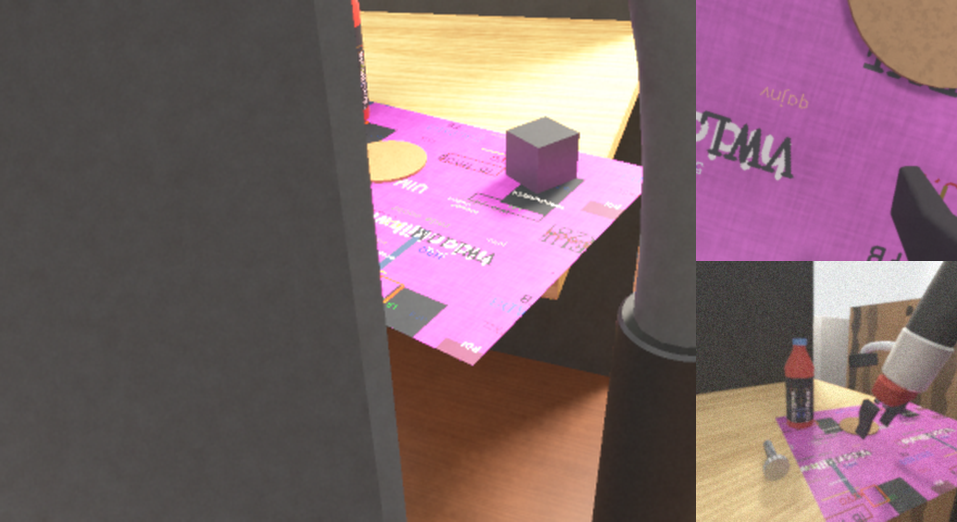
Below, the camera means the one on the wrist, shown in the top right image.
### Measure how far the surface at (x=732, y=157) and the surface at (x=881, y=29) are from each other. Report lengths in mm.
86 millimetres

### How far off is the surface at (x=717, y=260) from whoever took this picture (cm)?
15.9 centimetres

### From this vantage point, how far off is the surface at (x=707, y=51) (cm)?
14.9 centimetres

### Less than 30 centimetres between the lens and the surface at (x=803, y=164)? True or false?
true

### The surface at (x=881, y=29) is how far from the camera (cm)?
15.1 centimetres

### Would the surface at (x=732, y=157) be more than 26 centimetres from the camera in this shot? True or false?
false

